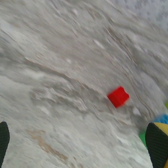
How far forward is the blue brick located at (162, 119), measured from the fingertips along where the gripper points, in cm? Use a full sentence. The axial distance from the jaws to the blue brick located at (162, 119) is 13.7 centimeters.
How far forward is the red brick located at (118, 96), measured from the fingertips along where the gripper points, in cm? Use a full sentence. The axial distance from the jaws to the red brick located at (118, 96) is 18.7 centimeters.
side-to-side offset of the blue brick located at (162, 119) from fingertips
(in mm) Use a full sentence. The lateral move that lines the hand up with the blue brick located at (162, 119) is 147 millimeters right.
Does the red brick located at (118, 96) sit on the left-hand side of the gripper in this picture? Nope
